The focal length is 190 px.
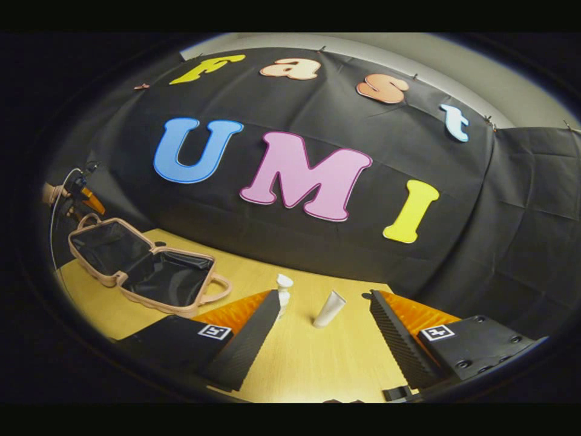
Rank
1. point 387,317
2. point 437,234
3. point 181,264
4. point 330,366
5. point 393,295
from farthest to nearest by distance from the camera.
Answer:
point 437,234 > point 181,264 > point 330,366 > point 393,295 > point 387,317

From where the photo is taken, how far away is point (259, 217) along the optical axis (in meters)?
0.648

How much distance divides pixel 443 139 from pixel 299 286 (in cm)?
91.4

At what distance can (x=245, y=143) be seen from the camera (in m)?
0.552

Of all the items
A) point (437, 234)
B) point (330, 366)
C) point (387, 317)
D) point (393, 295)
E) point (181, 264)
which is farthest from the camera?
point (437, 234)

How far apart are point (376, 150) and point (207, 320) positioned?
656 millimetres

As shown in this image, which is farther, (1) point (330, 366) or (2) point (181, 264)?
(2) point (181, 264)

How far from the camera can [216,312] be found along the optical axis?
100mm

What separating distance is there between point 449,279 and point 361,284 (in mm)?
507

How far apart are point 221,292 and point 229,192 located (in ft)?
1.244

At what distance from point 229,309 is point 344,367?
43.4cm

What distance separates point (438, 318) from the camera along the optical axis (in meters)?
0.064

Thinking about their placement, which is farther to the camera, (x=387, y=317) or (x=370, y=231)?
(x=370, y=231)

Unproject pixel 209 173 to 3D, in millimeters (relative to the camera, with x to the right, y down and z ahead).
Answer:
(-299, -184, 591)

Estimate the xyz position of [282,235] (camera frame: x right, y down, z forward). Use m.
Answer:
(-0.028, 0.073, 0.669)

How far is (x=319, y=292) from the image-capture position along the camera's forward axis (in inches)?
24.44

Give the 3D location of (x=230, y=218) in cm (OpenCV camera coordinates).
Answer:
(-22.4, 0.0, 65.7)

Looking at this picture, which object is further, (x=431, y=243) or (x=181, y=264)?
(x=431, y=243)

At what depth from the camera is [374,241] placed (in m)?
0.651

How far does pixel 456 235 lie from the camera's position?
23.88 inches

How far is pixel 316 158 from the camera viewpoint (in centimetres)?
56.3

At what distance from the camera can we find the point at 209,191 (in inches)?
24.33

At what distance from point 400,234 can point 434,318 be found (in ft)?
2.183
